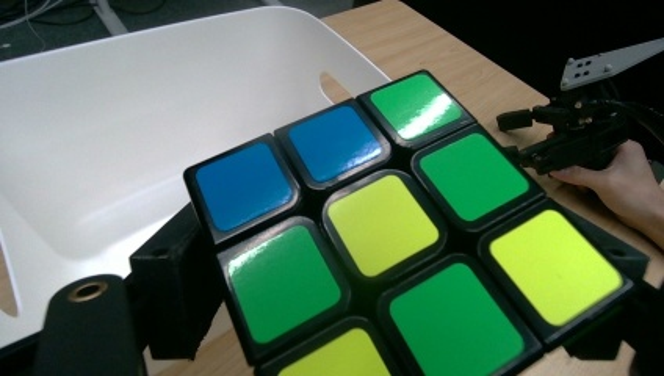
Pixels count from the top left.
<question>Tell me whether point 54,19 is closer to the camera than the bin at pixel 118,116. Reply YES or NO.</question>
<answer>NO</answer>
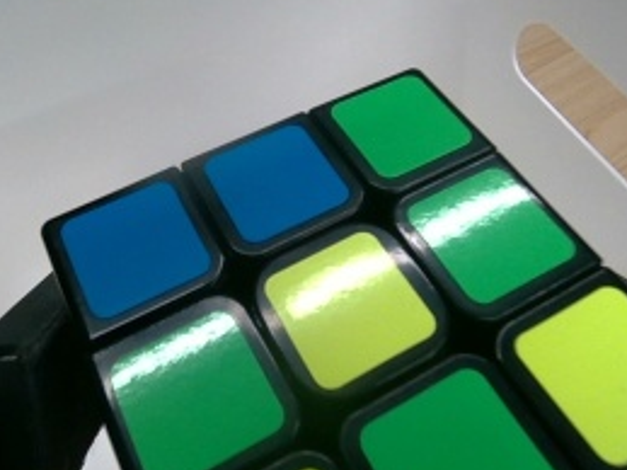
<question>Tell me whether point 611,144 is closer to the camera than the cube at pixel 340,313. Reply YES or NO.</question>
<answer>NO</answer>
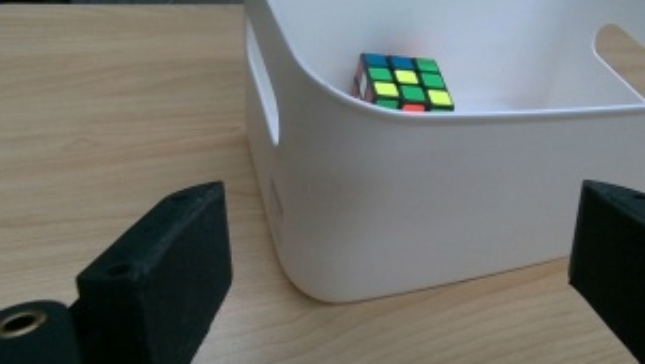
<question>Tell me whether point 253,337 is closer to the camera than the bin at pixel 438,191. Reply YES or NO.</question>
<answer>NO</answer>
